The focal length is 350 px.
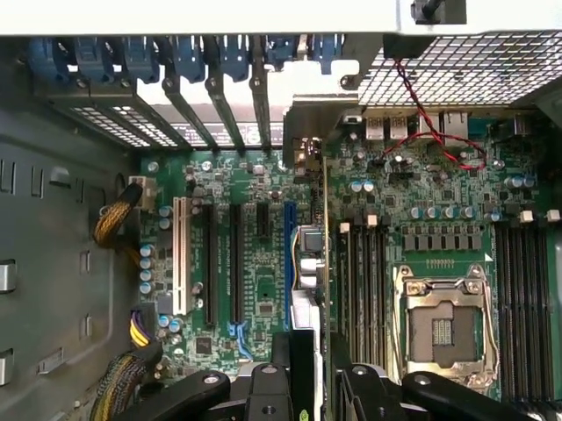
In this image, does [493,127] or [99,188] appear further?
[493,127]

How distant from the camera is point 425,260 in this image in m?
0.27

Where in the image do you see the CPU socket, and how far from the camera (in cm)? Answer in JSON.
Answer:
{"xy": [444, 324], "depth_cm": 26.3}

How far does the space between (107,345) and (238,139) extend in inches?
6.52

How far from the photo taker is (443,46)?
0.522 feet

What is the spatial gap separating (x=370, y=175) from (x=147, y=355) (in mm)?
198

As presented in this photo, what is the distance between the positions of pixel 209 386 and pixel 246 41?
0.443ft

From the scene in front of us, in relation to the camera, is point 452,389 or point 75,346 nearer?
point 452,389

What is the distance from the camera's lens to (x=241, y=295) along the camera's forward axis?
0.842 ft

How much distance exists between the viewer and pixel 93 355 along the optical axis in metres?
0.21

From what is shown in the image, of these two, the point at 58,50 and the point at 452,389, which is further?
the point at 58,50

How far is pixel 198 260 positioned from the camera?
266mm

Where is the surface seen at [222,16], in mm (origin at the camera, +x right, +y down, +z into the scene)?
(-20, -69, 120)

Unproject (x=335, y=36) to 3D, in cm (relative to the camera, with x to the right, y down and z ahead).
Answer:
(2.4, -7.5, 14.5)

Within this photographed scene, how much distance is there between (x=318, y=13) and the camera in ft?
0.39

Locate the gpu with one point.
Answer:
(326, 228)

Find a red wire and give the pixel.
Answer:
(433, 134)

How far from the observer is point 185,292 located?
0.823 ft

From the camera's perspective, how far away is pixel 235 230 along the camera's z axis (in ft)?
0.86

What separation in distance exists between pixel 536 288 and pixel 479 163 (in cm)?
10.6
